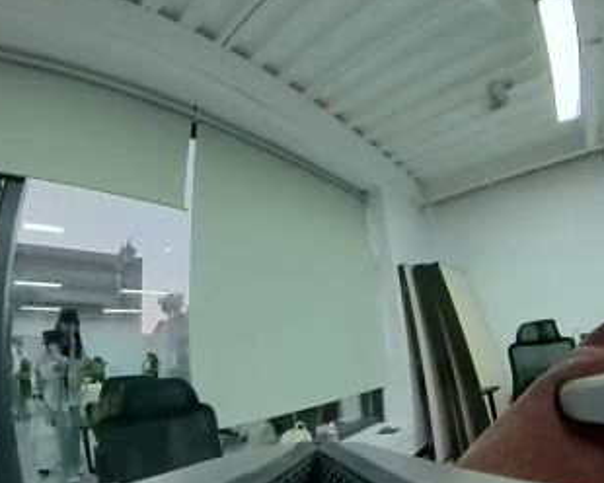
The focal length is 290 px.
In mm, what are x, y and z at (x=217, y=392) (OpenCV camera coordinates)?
(-452, 768, 1358)

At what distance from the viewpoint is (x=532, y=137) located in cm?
255.9

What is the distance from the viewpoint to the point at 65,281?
3.730 feet

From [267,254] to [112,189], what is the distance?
3.188ft

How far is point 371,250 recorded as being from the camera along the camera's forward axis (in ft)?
9.124

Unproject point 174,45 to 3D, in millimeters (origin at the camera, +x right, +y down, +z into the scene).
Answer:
(-719, -1141, 1526)

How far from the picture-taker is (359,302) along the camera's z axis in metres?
2.404

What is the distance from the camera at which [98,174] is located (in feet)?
4.302

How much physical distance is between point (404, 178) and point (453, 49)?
158.9 cm

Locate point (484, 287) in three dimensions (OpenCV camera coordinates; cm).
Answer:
(206.8, 45.6, 296.5)

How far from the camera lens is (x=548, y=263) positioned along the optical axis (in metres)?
2.565

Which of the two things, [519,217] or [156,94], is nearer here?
[156,94]

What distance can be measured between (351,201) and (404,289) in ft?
3.167

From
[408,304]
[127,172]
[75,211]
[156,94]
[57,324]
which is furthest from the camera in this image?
[408,304]

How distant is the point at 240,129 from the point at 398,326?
2.057 meters

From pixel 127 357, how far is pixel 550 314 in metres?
3.680

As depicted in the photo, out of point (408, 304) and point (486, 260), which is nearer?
point (408, 304)

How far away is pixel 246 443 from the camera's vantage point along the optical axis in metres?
1.704

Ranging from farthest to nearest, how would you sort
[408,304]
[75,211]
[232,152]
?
[408,304] > [232,152] > [75,211]

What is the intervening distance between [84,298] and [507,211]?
382.7 centimetres

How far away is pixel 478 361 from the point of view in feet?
7.096

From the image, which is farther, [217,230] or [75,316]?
[217,230]

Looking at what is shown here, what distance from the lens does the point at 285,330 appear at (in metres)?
1.793
